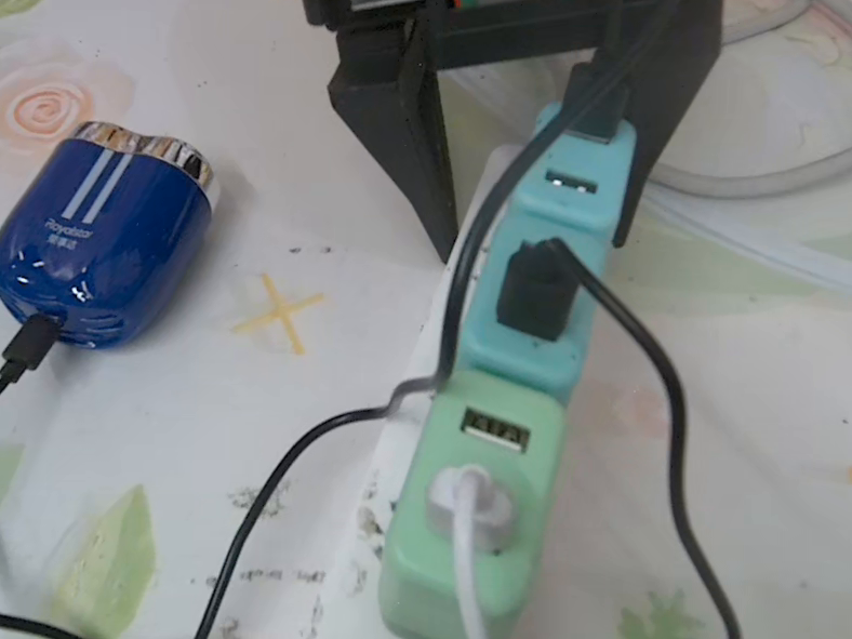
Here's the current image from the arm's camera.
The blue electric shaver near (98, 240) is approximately 52 millimetres in width.
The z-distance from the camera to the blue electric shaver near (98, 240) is 211 millimetres.
